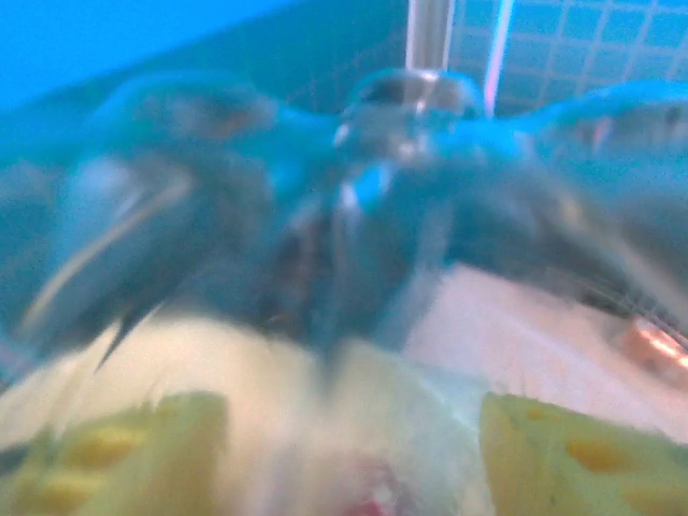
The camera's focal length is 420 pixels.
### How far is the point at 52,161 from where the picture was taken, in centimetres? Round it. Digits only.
21

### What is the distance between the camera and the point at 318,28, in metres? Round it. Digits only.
0.35

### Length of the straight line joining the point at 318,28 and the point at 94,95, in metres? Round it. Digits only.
0.20

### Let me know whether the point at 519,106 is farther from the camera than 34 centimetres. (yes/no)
Yes

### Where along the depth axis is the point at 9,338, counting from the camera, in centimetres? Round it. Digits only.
22

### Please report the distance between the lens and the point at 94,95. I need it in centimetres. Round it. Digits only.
21

